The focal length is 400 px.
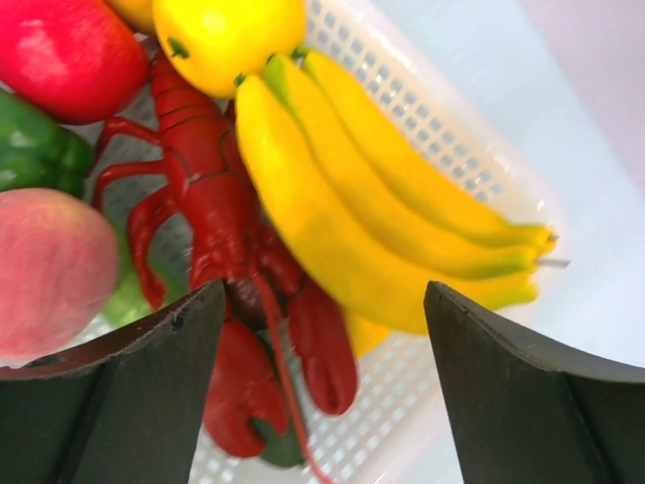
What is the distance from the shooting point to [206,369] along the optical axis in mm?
130

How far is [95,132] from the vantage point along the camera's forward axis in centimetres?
23.5

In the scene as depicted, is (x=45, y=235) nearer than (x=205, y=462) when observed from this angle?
Yes

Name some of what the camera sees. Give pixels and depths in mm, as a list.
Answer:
- lemon (227, 34): 191 mm
- red lobster (217, 223): 213 mm

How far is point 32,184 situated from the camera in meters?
0.194

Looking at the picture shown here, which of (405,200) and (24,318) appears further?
(405,200)

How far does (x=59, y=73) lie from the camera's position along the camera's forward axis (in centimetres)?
20.3

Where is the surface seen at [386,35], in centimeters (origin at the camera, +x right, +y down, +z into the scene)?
(3.1, -11.1, 20.7)

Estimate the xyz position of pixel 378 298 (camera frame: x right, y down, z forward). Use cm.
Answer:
(2.5, 2.6, 19.2)

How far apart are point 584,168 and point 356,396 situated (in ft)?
0.905

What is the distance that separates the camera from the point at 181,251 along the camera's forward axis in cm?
24.9

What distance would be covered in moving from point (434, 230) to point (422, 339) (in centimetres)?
7.9

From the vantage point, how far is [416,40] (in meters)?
0.314

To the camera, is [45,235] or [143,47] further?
[143,47]

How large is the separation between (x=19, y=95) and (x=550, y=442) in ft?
0.867

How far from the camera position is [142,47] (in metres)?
0.227

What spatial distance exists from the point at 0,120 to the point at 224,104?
4.40 inches

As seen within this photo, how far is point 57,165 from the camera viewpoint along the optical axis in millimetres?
206
